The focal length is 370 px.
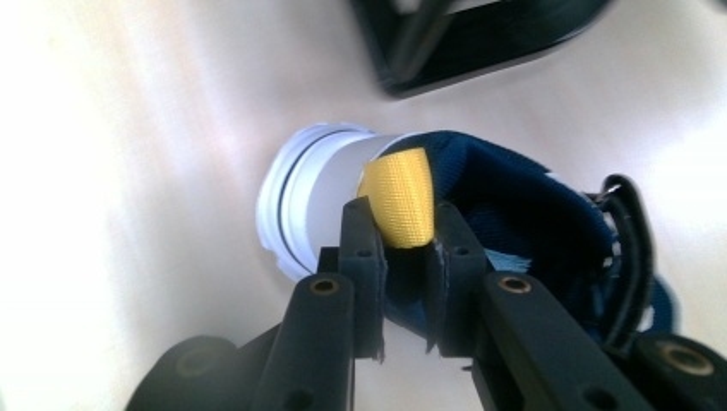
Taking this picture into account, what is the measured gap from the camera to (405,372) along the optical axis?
0.21 metres

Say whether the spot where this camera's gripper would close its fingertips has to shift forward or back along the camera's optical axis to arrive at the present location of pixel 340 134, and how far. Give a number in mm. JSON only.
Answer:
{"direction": "forward", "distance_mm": 79}

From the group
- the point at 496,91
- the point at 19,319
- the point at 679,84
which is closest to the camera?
the point at 19,319

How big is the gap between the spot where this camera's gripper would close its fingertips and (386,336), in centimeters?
11.5

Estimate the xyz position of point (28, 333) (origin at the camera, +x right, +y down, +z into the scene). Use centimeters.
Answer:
(-16.5, 6.3, 18.3)

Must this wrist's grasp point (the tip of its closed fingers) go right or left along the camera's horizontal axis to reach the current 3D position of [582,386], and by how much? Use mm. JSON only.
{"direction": "right", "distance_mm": 20}

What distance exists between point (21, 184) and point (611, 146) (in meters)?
0.34

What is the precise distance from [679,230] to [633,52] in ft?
0.40

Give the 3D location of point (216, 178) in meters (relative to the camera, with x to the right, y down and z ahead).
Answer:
(-0.080, -0.015, 0.204)

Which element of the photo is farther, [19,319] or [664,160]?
[664,160]

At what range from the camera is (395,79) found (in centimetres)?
21.1

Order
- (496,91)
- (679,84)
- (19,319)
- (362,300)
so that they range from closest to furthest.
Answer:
(362,300) < (19,319) < (496,91) < (679,84)

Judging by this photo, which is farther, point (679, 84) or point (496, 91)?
point (679, 84)

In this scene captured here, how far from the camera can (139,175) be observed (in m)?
0.20

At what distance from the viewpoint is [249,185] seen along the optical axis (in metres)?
0.21

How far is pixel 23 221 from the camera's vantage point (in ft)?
0.62

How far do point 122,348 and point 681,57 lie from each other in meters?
0.39

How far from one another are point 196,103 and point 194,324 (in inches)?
4.74

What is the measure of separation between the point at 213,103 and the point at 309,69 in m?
0.06

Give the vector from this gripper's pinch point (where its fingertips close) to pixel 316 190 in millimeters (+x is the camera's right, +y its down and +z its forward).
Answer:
(-30, -15, 60)

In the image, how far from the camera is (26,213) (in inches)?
7.44

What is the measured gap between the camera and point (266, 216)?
0.18 meters

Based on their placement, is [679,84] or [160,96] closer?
[160,96]

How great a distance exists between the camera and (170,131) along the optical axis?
0.20 metres

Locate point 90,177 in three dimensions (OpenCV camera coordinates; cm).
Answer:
(-14.4, -1.5, 19.5)

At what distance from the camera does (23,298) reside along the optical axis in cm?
18.4

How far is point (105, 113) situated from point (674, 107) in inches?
13.99
